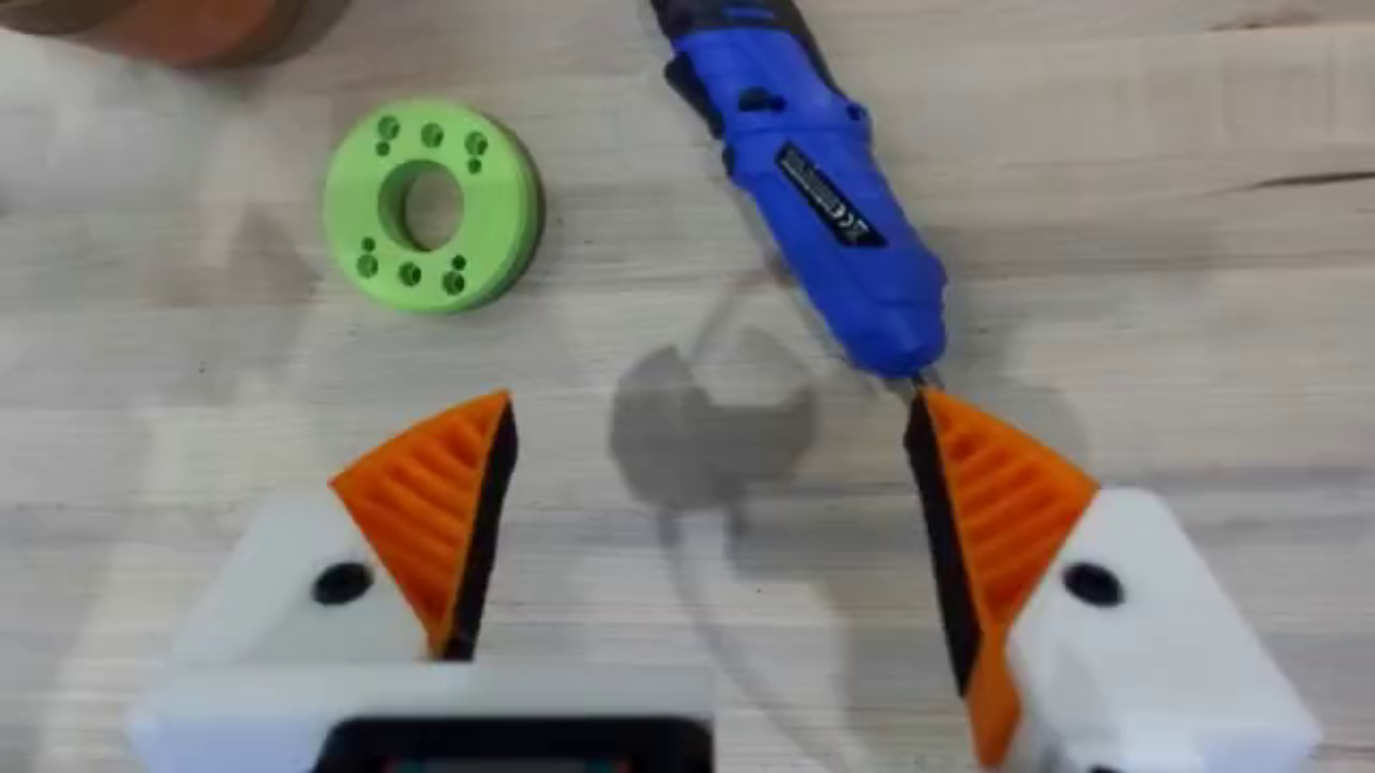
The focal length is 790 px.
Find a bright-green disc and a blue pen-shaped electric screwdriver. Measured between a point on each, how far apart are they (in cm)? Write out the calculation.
Bright-green disc: pixel (422, 136), depth ≈ 32.3 cm
Blue pen-shaped electric screwdriver: pixel (746, 71), depth ≈ 27.5 cm
Offset across the image ≈ 13.1 cm
Depth offset = 32.3 - 27.5 = 4.8 cm
Total distance = √(offset across the image² + depth offset²) = √(13.1² + 4.8²) = 14.0 cm
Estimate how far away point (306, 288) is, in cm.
35.5
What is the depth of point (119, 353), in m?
0.369
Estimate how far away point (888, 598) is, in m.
0.333
